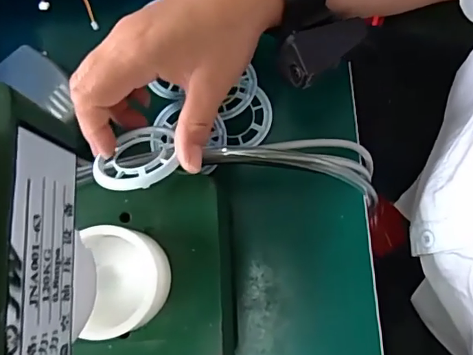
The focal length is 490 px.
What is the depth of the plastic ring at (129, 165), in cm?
30.0
